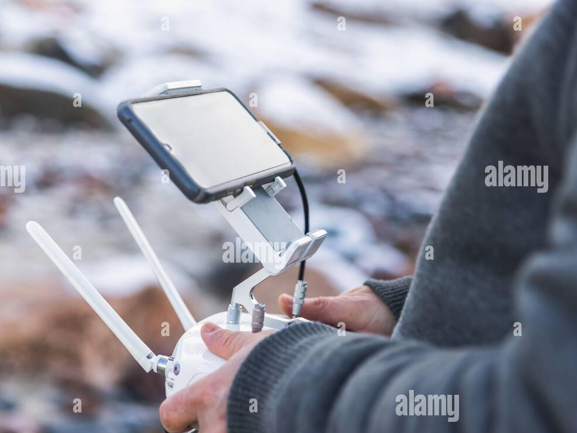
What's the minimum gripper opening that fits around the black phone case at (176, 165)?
9.0 cm
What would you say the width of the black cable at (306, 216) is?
0.5 cm
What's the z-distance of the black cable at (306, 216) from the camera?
106.9 cm
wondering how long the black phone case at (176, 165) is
15.2 cm
